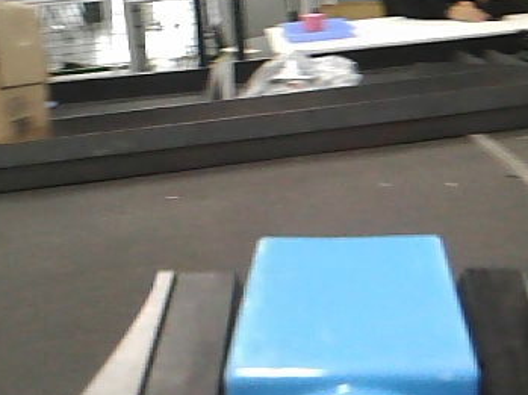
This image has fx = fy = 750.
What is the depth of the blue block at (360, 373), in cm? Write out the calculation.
Actual span ~ 2.7 cm
Endpoints: (226, 373), (477, 373)
Apparent span = 477 - 226 = 251 px
Depth = focal length * actual span / apparent span = 750 * 2.7 / 251 = 8.1 cm
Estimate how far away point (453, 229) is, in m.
0.891
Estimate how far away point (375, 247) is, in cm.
10.8
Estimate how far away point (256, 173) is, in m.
1.117
